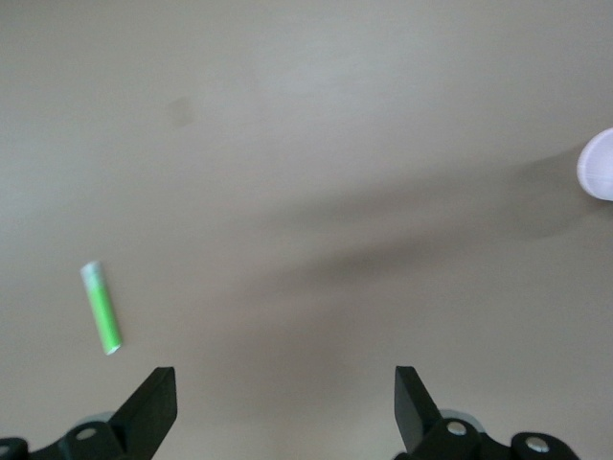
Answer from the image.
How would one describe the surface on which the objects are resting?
A plain, smooth, greyish-beige surface

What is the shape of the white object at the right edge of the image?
It appears round

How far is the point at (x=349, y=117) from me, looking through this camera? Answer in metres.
Its depth is about 0.422 m.

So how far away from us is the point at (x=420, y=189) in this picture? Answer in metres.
0.438 m.

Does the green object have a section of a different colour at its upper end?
Yes, a pale whitish section

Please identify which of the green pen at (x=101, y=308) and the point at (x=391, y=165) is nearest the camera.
That would be the point at (x=391, y=165).

